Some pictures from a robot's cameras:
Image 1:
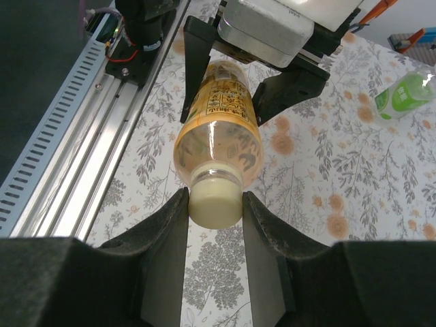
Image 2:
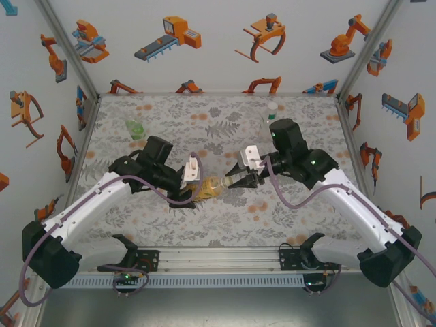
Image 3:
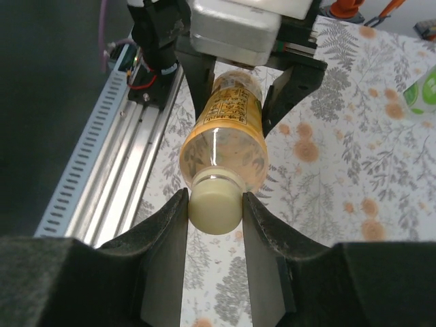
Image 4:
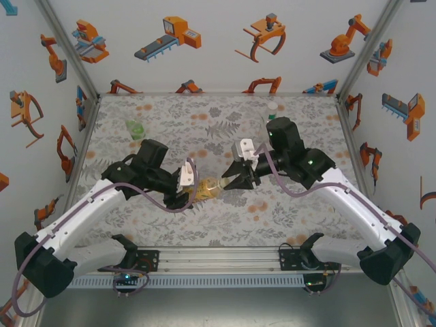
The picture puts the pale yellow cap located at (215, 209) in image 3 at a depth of 139 millimeters.
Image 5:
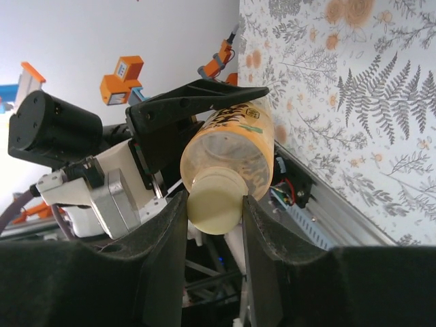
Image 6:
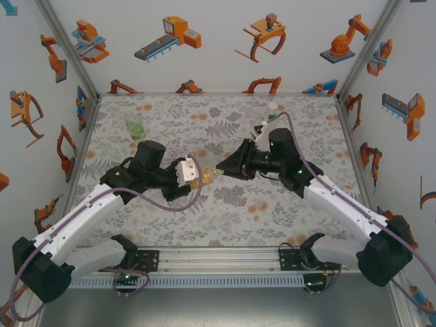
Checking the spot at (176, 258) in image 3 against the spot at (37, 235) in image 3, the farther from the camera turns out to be the spot at (37, 235) in image 3.
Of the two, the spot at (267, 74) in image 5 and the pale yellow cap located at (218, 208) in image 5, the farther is the spot at (267, 74) in image 5.
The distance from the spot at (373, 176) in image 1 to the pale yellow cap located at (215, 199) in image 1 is 487 millimeters.
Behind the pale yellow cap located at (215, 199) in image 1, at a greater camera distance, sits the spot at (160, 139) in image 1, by 306 millimeters.
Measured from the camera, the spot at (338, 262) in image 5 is 40 millimeters away.
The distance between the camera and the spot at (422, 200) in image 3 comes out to 468 millimeters.
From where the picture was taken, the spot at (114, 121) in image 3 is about 472 millimeters away.
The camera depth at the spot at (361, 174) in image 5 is 367 millimeters.
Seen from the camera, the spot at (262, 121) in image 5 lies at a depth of 217 millimeters.
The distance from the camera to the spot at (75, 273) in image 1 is 38 millimeters.
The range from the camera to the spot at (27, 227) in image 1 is 355 millimeters.
